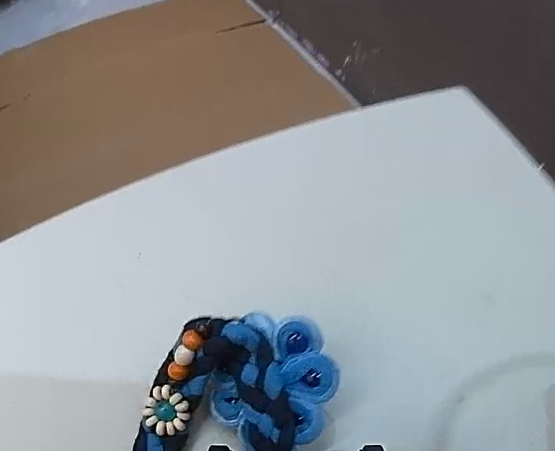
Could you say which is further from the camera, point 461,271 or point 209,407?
point 461,271

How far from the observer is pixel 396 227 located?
0.569ft

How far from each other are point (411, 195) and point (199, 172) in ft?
0.272

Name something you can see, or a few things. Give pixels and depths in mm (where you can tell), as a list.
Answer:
- white table (442, 232): 174 mm
- blue braided bracelet (239, 417)

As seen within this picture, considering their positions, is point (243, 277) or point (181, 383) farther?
point (243, 277)

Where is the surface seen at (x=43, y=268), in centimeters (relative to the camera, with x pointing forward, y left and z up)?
(15.6, 8.4, -1.2)

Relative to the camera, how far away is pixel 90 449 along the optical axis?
0.121 metres

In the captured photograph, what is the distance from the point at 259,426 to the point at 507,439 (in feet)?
0.272

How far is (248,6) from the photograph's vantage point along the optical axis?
44.23 inches

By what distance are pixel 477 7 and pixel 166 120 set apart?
1.830 ft

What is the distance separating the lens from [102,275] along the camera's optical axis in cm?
15.5

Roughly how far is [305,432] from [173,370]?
39 millimetres

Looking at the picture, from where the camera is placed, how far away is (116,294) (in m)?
0.151

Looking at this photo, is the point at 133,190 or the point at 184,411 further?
the point at 133,190

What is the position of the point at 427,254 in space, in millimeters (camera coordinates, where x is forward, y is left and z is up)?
(167, -55, -9)

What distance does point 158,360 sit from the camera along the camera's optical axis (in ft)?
0.455

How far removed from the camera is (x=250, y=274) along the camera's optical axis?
0.158 m

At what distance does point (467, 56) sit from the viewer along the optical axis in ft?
2.038
